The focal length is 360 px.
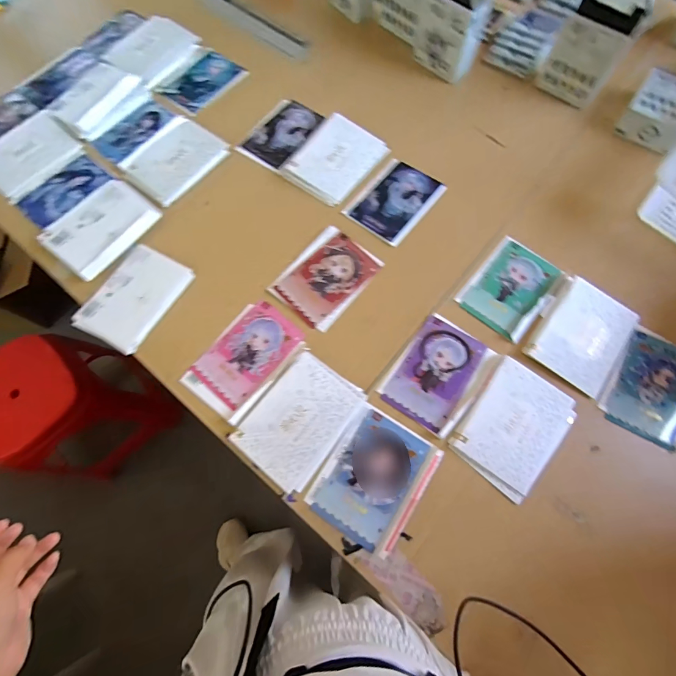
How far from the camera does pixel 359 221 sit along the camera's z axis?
0.701 m

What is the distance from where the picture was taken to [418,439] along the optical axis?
1.865 ft

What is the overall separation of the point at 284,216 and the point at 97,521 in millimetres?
1161

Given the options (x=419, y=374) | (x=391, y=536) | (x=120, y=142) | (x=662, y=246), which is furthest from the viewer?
(x=120, y=142)

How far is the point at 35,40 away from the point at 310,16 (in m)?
0.775

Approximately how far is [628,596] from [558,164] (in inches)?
29.59

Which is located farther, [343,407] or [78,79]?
[78,79]

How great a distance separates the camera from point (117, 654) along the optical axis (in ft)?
3.615

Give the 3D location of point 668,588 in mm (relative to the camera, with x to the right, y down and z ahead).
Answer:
(488, 370, 535)

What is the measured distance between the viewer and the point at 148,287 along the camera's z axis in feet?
2.146

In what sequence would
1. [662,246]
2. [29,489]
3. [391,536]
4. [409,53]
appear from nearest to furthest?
[391,536] → [662,246] → [409,53] → [29,489]

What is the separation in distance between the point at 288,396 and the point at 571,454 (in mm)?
452

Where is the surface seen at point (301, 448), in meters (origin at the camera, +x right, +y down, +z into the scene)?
(-0.057, 0.169, 0.555)

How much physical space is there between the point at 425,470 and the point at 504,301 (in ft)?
1.059

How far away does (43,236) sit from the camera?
0.669 m

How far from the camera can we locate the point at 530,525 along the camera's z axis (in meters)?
0.537

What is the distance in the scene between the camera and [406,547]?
55.2cm

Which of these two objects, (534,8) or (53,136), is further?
(534,8)

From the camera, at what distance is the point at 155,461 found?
1.323 meters

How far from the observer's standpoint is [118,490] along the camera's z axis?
4.041 ft

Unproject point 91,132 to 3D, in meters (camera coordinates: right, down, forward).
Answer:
(-0.535, -0.446, 0.787)

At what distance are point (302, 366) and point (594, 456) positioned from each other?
1.572ft

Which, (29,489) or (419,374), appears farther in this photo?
(29,489)
